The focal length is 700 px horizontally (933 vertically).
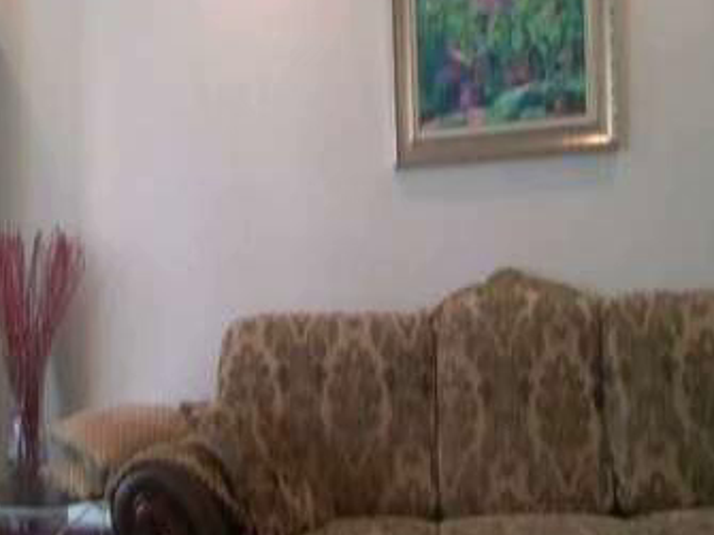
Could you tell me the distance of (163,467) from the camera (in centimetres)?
173.5

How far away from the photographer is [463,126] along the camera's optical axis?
2657mm

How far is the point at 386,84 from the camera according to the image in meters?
2.68

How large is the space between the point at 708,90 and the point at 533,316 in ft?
2.99

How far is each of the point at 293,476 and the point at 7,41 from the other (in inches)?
75.84

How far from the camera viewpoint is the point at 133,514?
1728 millimetres

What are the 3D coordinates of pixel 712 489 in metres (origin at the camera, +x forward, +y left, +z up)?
(2.105, -1.048, -0.496)

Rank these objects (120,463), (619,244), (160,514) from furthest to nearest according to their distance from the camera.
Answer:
(619,244), (120,463), (160,514)

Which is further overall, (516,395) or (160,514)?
(516,395)

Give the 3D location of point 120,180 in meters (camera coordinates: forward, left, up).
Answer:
(2.753, 0.959, 0.265)

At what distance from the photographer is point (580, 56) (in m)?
2.62

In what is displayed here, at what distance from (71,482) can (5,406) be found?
2.506 feet

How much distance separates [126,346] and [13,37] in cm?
109.8

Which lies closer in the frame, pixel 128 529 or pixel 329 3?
pixel 128 529

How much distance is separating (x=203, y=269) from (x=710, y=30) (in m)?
1.95

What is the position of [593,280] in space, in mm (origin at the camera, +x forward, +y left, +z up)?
(2574, -844, -40)

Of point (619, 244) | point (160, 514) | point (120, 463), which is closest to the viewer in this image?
point (160, 514)

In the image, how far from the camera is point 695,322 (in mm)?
2236

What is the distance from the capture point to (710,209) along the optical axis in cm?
254.9

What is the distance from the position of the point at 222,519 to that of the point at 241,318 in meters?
0.76

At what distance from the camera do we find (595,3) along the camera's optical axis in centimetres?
261.2

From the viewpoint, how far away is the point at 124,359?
8.843 feet

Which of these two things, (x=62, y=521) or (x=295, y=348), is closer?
(x=62, y=521)
